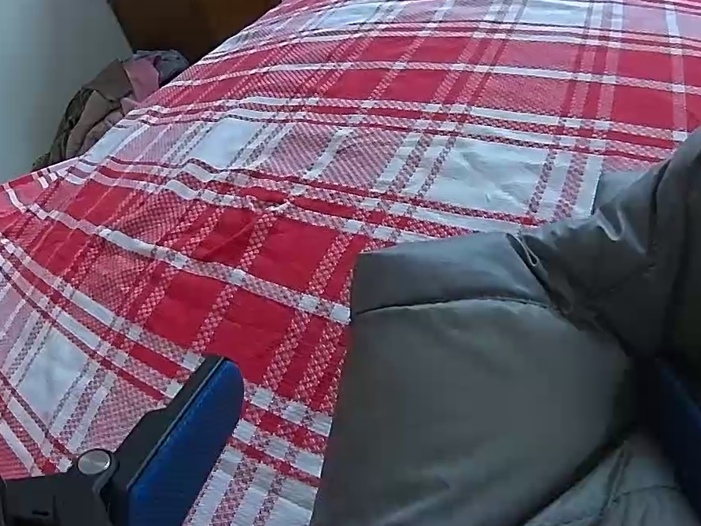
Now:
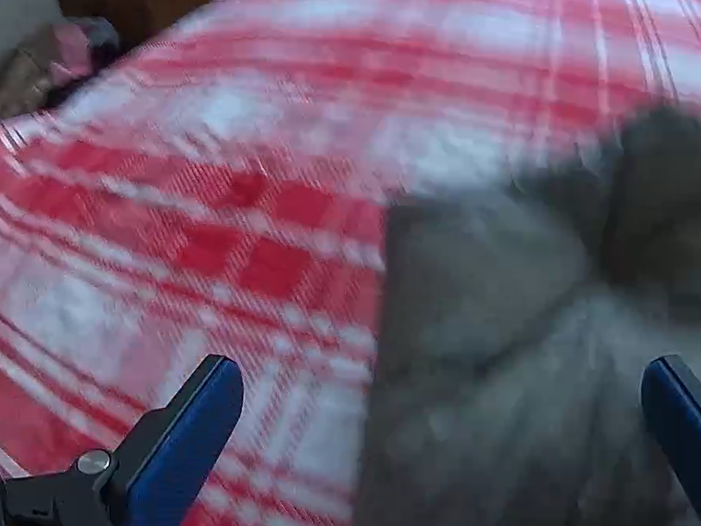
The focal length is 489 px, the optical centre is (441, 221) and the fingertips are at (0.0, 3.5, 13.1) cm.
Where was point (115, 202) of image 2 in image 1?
[106, 250]
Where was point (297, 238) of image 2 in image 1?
[278, 288]
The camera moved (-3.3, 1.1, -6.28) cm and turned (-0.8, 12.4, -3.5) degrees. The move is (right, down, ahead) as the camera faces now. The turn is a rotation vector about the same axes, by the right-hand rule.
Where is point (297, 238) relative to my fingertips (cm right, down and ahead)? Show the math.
In image 1: (278, 288)
Lens distortion: small
Without the rotation = (278, 288) rotated by (0.8, -12.4, 3.5) degrees = (145, 273)
Disparity in x = 145 − 297 = -152 px
Pixels from centre = 145 − 441 = -296 px
Depth = (focal length × move right − pixels from centre × move ahead) / disparity = (489 × (-3.3) − (-296) × (-6.28)) / (-152) = (-1613.7 − 1858.88) / (-152) = -3472.58 / (-152) = 22.8 cm
Right of the camera ≈ -7.0 cm
Down from the camera ≈ 0.9 cm
From the fingertips = (right, down, depth) − fingertips = (-7.0, 0.9, 22.8) − (0.0, 3.5, 13.1) = (-7.0, -2.6, 9.7) cm
Between the fingers? no
